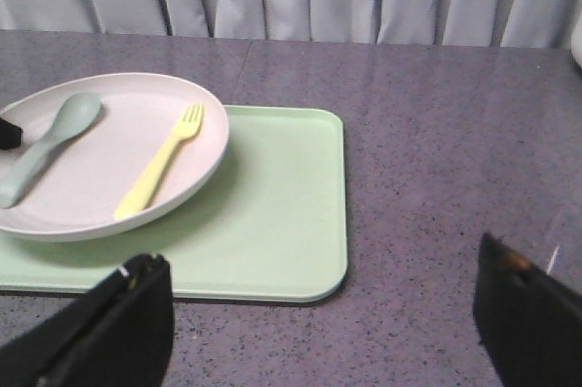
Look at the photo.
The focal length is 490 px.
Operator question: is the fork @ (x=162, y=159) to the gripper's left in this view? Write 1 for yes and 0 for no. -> 1
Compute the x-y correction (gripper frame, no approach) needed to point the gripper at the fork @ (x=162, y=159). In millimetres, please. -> 151 mm to the left; 106 mm down
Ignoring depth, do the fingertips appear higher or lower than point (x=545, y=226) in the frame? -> lower
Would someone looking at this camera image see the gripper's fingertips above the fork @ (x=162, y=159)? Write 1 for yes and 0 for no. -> 0
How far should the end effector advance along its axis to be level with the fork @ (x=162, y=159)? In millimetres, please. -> about 351 mm
